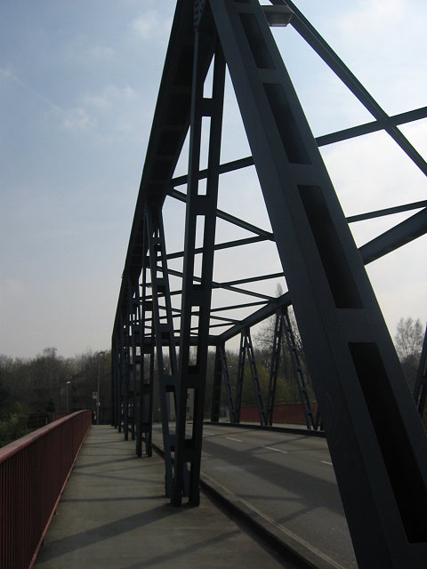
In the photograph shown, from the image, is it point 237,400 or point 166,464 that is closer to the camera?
point 166,464

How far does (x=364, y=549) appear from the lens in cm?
264

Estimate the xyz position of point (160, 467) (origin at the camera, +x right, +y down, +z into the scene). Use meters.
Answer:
(-1.12, 3.87, 12.98)

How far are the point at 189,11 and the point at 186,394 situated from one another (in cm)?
456

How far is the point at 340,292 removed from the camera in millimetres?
3141

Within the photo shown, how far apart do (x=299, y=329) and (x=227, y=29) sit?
2.50 meters

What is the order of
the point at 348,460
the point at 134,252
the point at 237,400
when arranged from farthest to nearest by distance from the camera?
the point at 237,400, the point at 134,252, the point at 348,460

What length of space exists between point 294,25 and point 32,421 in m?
56.0

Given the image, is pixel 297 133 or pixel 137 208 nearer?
pixel 297 133

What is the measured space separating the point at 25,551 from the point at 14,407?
227 ft

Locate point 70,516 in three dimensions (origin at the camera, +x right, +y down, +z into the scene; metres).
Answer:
(-1.69, 2.76, 7.27)

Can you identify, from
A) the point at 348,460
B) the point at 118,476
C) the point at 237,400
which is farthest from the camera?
the point at 237,400

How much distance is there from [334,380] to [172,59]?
607cm

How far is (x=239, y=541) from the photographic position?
5.79 m

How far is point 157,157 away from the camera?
10367mm

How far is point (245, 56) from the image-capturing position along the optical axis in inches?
161

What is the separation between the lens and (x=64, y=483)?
9281 mm

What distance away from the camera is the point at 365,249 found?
13.6 meters

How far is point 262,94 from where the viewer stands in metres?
3.81

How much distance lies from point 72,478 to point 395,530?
9.57 meters

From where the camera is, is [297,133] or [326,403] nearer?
[326,403]

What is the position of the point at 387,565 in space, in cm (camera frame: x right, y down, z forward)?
(71, 115, 249)

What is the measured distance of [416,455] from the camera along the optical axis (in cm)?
266
